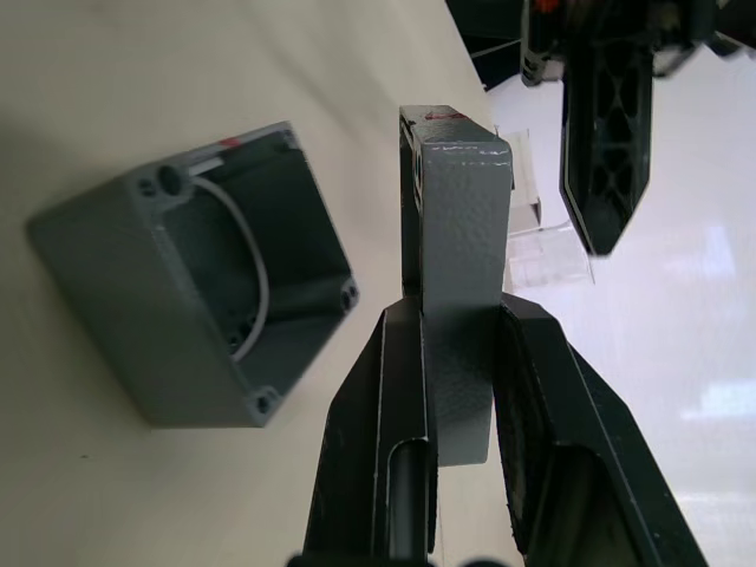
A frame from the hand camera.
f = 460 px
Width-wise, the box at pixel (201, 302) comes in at 88 millimetres.
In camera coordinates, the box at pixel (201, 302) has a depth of 112 millimetres.
